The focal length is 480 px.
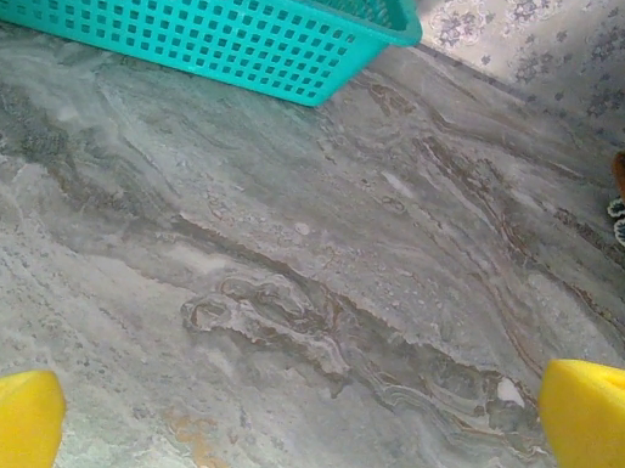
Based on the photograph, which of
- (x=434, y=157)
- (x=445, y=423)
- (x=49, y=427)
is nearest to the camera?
(x=49, y=427)

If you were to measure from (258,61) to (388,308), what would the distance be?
0.683 feet

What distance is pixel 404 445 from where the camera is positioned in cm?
27.7

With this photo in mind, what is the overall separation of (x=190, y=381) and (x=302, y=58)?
0.799ft

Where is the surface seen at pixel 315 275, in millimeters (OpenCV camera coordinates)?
(2, 27, 319)

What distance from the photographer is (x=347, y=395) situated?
0.279 meters

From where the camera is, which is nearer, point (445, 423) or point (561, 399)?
point (561, 399)

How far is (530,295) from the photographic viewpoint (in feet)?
1.306

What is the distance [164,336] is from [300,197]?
147mm

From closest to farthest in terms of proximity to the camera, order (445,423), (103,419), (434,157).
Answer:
(103,419) < (445,423) < (434,157)

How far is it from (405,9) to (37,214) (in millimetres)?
299

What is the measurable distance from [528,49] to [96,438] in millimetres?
611

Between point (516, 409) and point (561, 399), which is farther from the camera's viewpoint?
point (516, 409)

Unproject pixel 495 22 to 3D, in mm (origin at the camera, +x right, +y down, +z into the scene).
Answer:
(218, -252, 564)

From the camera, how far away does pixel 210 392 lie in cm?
24.8

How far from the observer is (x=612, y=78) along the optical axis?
1.995 ft

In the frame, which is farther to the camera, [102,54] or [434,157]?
[434,157]

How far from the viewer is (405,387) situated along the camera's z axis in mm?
299

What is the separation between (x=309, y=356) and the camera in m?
0.283

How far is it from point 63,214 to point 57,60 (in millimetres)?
137

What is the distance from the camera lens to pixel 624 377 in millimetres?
84

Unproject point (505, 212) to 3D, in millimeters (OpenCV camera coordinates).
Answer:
(180, -21, 454)

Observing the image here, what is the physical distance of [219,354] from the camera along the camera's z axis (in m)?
0.261
